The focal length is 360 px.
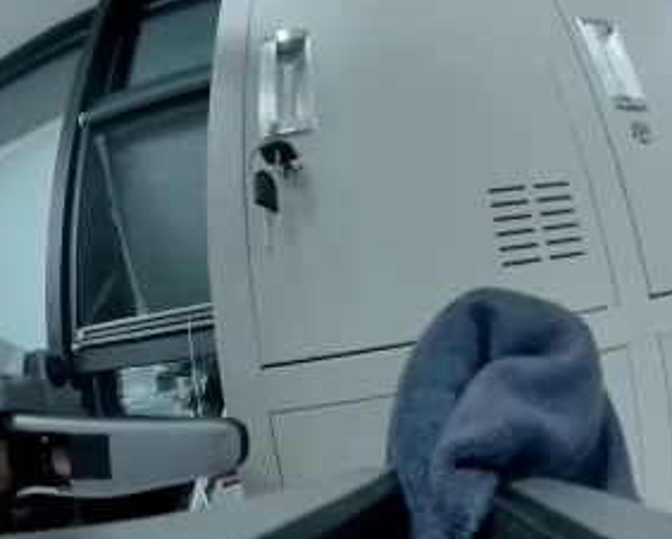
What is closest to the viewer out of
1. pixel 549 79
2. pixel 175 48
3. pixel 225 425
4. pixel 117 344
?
pixel 225 425

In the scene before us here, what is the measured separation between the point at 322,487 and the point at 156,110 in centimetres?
149.7

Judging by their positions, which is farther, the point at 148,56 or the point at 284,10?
the point at 148,56

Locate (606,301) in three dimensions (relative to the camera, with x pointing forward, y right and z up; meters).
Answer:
(0.210, 0.193, -0.023)

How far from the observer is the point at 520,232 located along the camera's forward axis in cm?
23.1

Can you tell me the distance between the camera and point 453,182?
24.7 centimetres

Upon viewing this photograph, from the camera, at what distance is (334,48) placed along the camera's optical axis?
0.287m

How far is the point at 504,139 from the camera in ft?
0.808

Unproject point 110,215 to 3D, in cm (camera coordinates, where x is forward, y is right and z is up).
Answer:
(133.9, -86.2, 20.2)

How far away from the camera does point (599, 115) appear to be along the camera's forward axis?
0.236m

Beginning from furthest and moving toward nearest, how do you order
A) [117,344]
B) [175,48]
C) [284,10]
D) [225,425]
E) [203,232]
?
[175,48] > [203,232] > [117,344] > [284,10] > [225,425]

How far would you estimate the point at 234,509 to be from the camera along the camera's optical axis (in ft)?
0.244

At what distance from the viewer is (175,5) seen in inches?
60.00

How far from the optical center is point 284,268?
25.8cm

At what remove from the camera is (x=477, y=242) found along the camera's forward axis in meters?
0.236

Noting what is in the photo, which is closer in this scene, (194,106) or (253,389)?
(253,389)

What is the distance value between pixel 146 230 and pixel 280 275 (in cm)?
124.2

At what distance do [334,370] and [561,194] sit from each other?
0.210 m

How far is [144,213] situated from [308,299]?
1.287 m

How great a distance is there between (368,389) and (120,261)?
139.0 cm

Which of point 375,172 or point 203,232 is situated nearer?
point 375,172

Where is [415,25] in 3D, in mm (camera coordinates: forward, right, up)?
(280, 59, 217)

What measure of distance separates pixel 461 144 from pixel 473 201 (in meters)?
0.047
